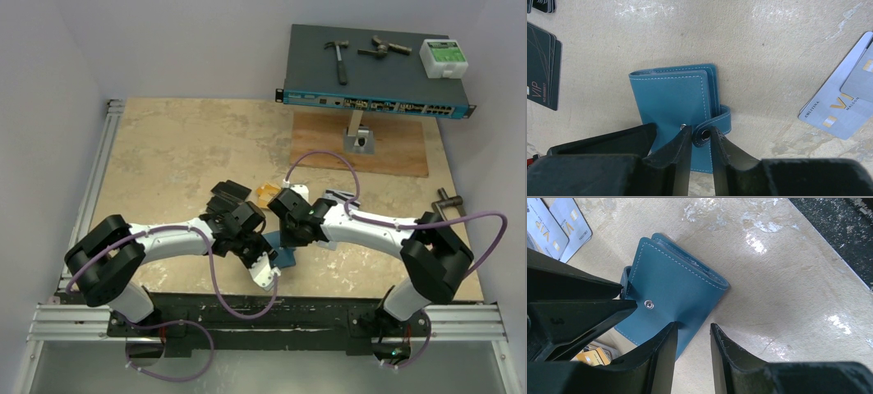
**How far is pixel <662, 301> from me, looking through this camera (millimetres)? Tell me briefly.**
146 millimetres.

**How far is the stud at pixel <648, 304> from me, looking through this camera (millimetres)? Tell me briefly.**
152 millimetres.

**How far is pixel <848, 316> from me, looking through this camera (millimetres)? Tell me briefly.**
114 millimetres.

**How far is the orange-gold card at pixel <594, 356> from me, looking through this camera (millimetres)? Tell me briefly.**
225 millimetres.

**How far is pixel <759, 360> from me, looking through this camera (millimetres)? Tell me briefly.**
73 millimetres.

